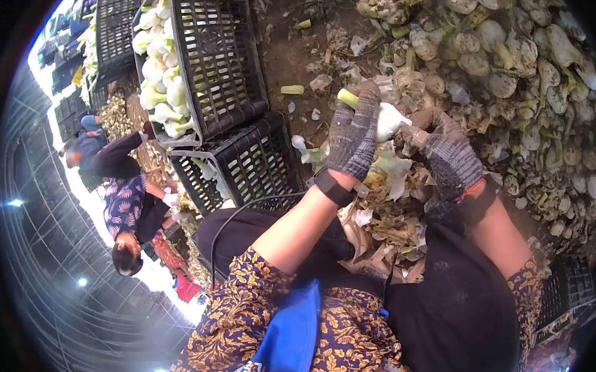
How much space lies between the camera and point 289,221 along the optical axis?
0.254 metres

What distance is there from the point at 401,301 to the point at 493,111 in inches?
13.80

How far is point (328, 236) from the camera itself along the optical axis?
467 mm

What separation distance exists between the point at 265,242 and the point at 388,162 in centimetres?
25.1

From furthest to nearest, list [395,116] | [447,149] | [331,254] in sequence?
[331,254] → [395,116] → [447,149]

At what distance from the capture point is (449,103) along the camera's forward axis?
0.270m

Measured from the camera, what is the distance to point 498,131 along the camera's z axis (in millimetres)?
234

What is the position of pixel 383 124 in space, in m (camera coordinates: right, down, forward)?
(0.104, -0.077, 0.230)

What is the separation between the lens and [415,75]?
250mm

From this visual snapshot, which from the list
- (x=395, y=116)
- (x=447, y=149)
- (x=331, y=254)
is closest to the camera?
(x=447, y=149)

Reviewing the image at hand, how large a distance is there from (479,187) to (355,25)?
0.361 m

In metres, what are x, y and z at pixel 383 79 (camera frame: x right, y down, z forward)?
(0.150, -0.193, 0.312)

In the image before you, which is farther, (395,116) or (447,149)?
(395,116)

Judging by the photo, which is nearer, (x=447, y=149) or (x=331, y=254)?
(x=447, y=149)

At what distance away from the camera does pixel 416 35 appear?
0.207 m

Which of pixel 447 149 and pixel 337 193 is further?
pixel 337 193

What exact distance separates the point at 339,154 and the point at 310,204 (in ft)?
0.234

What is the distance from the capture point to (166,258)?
223.5 centimetres

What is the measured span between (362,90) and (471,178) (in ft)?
0.540

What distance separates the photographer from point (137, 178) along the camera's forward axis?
942 mm

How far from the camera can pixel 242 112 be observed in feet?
1.454

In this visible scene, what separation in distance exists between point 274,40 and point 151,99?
33.6 cm

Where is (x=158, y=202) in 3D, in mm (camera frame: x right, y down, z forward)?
(-936, 103, 1139)
